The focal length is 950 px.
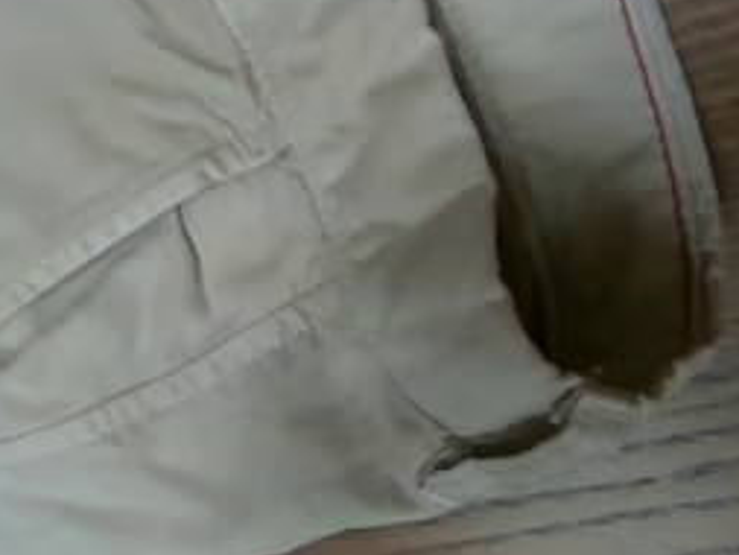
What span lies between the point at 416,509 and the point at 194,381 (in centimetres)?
5.7

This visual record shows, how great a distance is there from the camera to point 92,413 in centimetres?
22.4

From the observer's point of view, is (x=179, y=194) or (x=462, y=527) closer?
(x=179, y=194)

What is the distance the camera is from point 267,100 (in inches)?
8.13

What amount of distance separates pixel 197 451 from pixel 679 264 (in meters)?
0.112

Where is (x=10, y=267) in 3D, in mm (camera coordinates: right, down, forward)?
(-89, -2, 227)

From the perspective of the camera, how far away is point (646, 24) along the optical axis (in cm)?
18.6

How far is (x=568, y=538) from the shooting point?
9.12 inches

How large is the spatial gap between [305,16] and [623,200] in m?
0.077

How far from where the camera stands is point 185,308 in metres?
0.215

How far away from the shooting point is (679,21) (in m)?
0.189

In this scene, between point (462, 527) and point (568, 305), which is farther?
point (462, 527)

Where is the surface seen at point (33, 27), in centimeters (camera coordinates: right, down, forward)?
(-8.2, -6.1, 22.4)

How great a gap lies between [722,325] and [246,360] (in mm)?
101

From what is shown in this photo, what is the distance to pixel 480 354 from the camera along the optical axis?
0.569 ft

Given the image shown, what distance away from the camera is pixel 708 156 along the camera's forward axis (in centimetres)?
19.5

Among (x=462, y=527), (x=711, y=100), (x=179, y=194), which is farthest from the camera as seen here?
(x=462, y=527)

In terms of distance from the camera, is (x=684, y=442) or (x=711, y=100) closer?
(x=711, y=100)

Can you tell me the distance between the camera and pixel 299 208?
0.203 m

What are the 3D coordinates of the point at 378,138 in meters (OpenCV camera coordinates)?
(0.001, -0.028, 0.189)

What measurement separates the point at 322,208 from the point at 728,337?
3.53 inches

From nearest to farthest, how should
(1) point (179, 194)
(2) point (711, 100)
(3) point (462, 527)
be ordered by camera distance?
(2) point (711, 100) → (1) point (179, 194) → (3) point (462, 527)

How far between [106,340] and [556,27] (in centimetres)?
12.2
